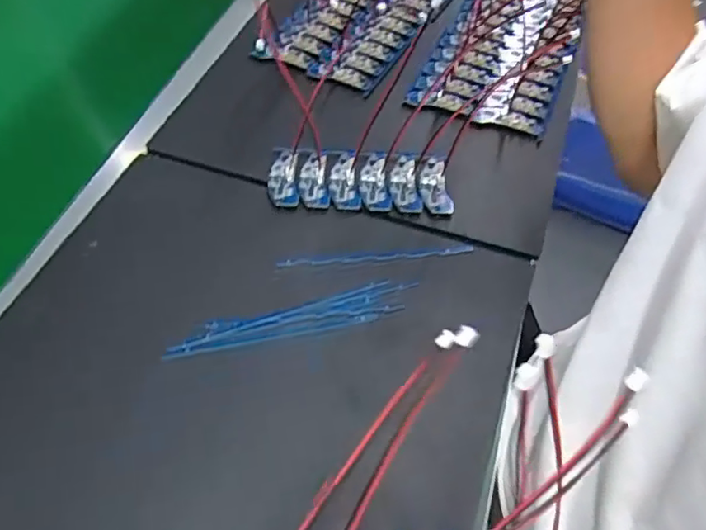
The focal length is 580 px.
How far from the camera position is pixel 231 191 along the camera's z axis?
0.511 meters

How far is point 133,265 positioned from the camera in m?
0.470

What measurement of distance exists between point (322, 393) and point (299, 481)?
0.059 metres

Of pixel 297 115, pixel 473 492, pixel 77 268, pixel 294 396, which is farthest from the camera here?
pixel 297 115

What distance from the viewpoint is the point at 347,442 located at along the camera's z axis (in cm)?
38.2

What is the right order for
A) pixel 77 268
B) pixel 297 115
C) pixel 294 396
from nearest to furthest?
1. pixel 294 396
2. pixel 77 268
3. pixel 297 115

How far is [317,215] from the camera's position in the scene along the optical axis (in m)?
0.489

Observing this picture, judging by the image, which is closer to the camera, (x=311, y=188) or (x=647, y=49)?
(x=647, y=49)

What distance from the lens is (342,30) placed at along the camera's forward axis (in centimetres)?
63.0

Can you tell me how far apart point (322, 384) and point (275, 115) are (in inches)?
11.26

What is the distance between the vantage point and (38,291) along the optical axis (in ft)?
1.469

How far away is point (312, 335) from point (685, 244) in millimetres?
252

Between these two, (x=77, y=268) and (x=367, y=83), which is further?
(x=367, y=83)

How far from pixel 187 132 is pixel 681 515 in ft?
1.613

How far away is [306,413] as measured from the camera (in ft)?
1.313

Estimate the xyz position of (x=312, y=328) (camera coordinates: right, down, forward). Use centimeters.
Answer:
(-2.9, 4.7, 43.1)

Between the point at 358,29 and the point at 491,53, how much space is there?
0.146m

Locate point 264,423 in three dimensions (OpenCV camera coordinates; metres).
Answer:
(-0.061, 0.108, 0.401)

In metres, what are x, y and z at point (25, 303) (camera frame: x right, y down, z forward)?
(-0.243, 0.028, 0.442)

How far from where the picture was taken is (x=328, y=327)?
0.431m

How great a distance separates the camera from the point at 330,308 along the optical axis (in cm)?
43.9

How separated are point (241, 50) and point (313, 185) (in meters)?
0.215

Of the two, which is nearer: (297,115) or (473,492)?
(473,492)
